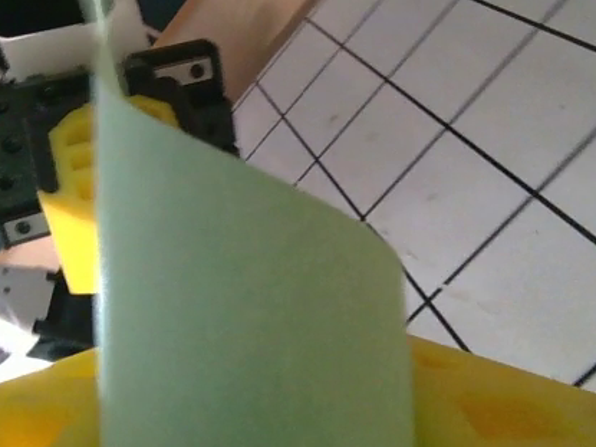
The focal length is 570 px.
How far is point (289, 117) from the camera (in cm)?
62.9
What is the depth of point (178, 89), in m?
0.19
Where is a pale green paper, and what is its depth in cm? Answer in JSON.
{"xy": [256, 371], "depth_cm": 5.5}
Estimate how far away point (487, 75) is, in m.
0.44
